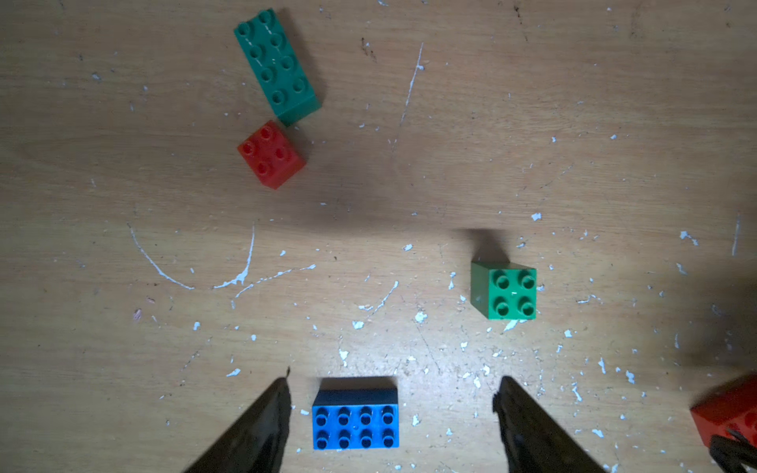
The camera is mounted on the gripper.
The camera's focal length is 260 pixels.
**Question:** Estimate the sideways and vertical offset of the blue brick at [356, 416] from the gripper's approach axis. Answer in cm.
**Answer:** It's 2.2 cm to the left and 11.2 cm down.

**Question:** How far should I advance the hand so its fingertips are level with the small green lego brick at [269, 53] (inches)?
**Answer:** 6.2 in.

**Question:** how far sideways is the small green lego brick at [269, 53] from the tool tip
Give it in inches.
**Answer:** Best guess: 3.2 in to the left.

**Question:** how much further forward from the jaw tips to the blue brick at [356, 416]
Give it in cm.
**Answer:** About 5.8 cm, forward only.

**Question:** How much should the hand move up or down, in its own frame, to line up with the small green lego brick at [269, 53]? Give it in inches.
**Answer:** Go 4.4 in up.

